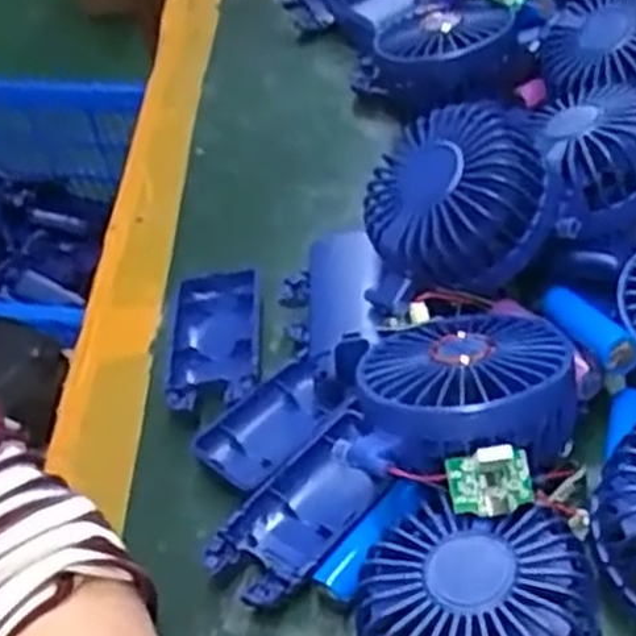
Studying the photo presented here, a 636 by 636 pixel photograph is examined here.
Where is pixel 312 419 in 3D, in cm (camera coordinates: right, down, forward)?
(-0.1, 4.8, 45.6)

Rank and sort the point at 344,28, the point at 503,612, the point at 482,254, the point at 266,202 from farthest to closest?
the point at 344,28
the point at 266,202
the point at 482,254
the point at 503,612

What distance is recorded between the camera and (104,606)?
335 millimetres

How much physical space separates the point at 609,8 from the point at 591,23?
13 millimetres

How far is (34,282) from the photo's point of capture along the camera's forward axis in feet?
4.935

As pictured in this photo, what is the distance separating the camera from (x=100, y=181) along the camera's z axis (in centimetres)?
163.4

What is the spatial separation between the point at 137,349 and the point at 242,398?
82mm

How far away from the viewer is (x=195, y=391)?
0.477 m

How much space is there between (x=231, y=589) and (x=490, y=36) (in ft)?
1.183

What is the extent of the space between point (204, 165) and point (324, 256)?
19.8 cm

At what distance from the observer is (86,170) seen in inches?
64.50

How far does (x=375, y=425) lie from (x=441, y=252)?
0.093m

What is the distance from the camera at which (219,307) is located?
1.749ft

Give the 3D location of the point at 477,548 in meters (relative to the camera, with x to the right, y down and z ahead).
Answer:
(0.057, 0.082, 0.337)

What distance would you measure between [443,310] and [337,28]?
382 millimetres

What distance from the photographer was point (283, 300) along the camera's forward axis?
20.04 inches

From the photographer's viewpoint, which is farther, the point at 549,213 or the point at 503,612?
the point at 549,213

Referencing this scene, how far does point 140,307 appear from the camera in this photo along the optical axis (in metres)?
0.540

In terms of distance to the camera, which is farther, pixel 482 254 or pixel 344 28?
pixel 344 28

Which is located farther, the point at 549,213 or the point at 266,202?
the point at 266,202

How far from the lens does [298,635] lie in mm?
378

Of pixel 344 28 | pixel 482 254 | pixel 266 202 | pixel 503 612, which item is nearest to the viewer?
pixel 503 612

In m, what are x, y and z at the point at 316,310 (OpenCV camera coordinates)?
(0.000, -0.004, 0.484)
